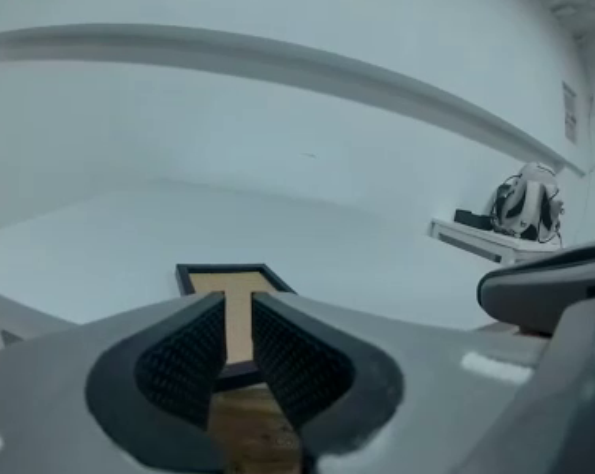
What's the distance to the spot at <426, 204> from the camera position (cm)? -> Its depth is about 137cm.
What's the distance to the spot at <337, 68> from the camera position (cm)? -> Its depth is about 100cm.
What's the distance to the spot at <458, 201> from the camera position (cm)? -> Its depth is about 144cm.
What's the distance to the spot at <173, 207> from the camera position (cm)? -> Its depth is about 53cm.
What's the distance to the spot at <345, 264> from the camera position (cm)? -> Its depth is about 44cm.
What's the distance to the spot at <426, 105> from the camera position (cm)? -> Its depth is about 119cm.
